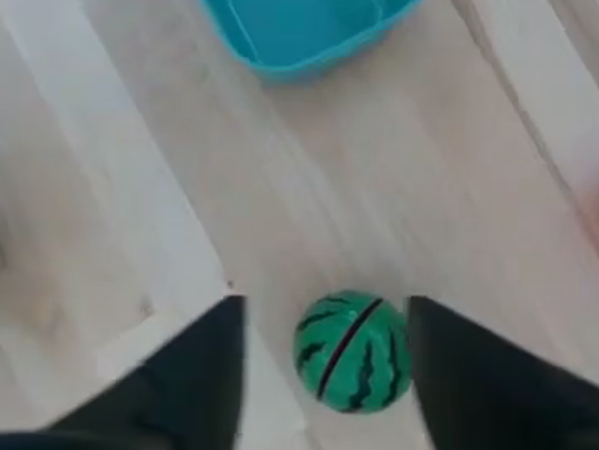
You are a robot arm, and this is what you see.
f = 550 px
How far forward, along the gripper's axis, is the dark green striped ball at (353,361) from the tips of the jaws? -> 0.113m.
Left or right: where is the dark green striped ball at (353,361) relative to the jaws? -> Right for the dark green striped ball at (353,361).
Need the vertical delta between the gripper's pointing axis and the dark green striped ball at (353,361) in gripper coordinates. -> Moving 0.084m down aligns it.
